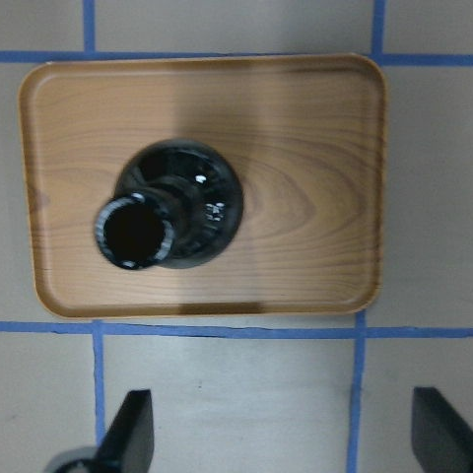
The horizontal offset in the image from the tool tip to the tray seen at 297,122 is 33 mm to the right.
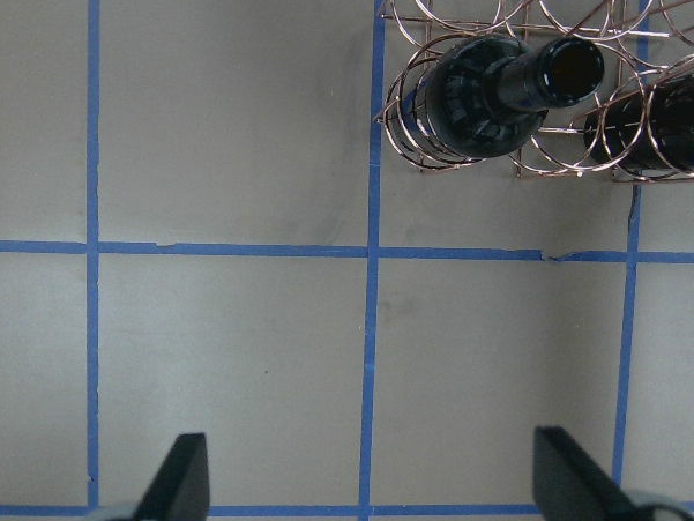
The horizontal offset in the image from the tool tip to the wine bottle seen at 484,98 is 71 mm to the right.
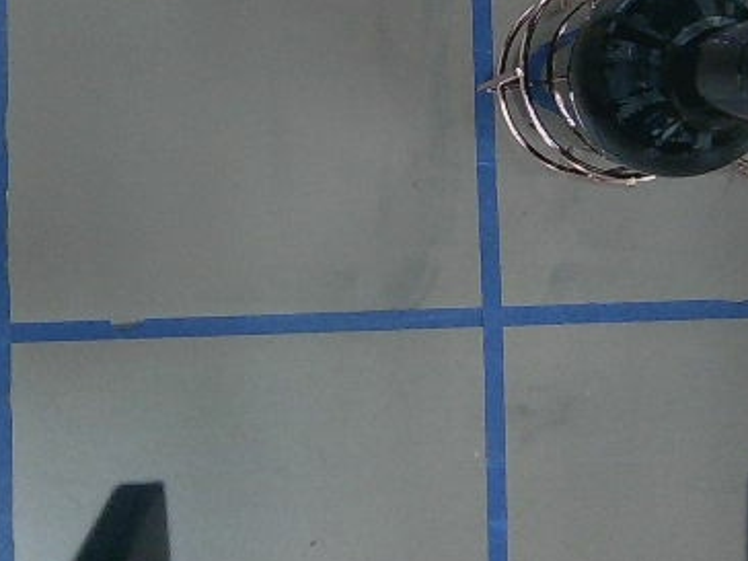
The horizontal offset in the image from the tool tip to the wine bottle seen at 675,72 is 76 mm to the right.
